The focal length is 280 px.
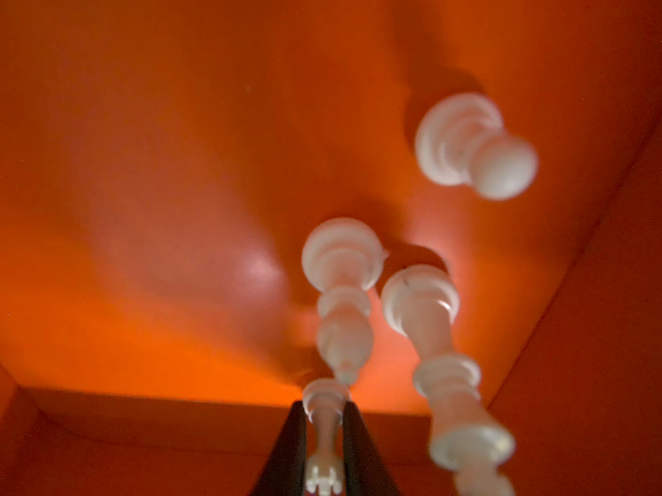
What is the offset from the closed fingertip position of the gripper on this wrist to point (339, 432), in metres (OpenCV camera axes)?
(0.007, 0.009, 0.006)

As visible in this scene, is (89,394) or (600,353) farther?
(89,394)

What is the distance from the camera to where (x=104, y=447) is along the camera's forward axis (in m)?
0.12

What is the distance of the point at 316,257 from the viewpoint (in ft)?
0.21

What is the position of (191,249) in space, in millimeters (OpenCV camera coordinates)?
(-37, 0, 73)

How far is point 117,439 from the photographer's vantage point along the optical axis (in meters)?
0.12

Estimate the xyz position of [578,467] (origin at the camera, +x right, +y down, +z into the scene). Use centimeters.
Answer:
(5.8, 4.8, 6.6)

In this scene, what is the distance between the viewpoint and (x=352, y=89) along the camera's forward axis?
2.15 inches

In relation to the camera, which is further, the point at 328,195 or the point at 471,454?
the point at 328,195

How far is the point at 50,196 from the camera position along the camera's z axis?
0.07 metres

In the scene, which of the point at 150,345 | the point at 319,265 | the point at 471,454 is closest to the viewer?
the point at 471,454

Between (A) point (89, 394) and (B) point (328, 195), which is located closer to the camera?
(B) point (328, 195)

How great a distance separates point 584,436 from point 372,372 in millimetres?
54

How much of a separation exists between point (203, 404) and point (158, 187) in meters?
0.08

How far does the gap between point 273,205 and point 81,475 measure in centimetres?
14.5

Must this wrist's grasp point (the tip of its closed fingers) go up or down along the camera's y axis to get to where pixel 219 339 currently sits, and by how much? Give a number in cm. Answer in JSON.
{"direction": "up", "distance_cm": 2.5}

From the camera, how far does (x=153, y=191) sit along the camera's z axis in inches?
2.57

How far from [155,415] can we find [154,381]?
0.073 feet

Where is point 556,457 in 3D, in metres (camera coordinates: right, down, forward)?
(0.058, 0.051, 0.072)

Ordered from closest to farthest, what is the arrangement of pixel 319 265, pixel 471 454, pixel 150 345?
pixel 471 454, pixel 319 265, pixel 150 345

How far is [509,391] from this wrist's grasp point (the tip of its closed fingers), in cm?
6.3

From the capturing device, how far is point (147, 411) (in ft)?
0.36

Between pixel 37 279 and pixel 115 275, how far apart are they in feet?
0.08

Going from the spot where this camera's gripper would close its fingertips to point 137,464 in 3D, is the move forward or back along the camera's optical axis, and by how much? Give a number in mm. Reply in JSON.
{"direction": "forward", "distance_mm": 27}

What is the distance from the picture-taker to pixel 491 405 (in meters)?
0.10

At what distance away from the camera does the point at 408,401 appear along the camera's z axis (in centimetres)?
10.3

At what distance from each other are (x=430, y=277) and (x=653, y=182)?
4.5 cm
